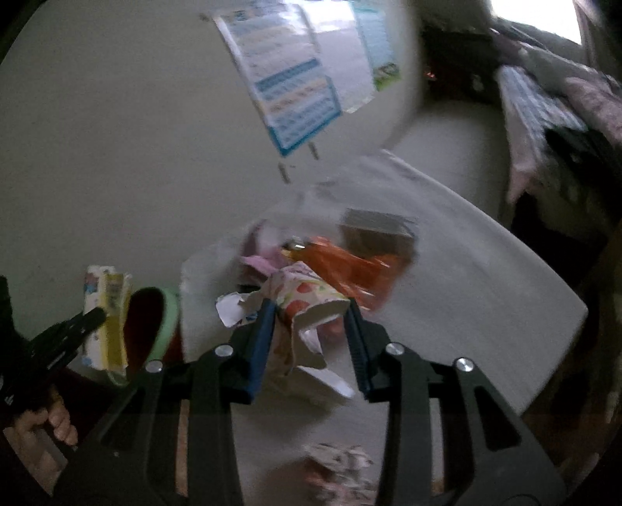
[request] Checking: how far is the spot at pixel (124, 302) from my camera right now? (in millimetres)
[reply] 192
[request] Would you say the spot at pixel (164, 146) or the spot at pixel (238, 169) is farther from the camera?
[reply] spot at pixel (238, 169)
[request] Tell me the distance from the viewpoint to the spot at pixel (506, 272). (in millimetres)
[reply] 236
